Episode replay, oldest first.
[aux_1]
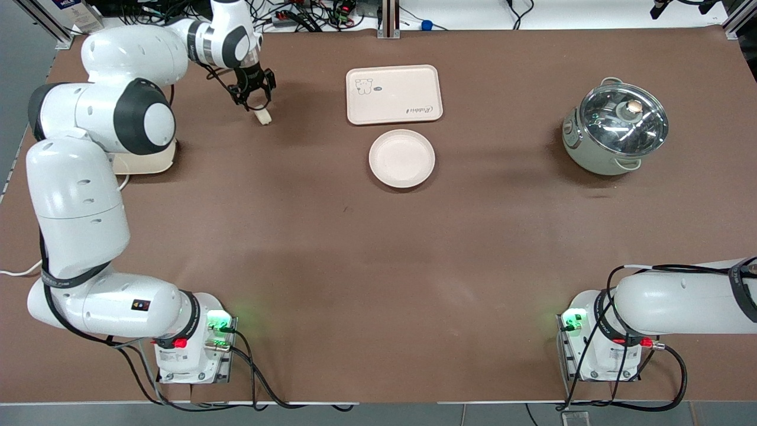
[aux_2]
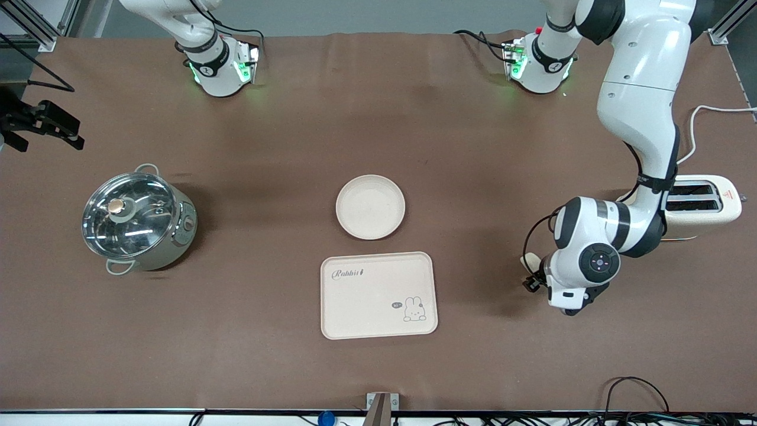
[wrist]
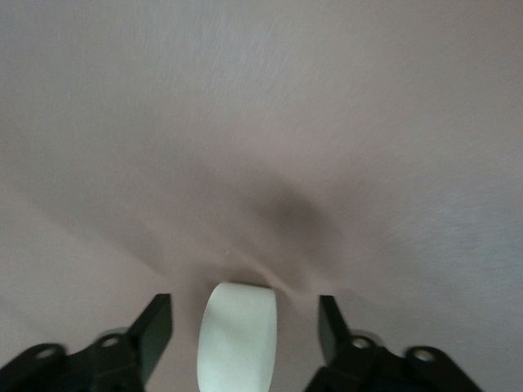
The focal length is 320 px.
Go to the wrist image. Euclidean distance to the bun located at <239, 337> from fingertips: 0.7 in
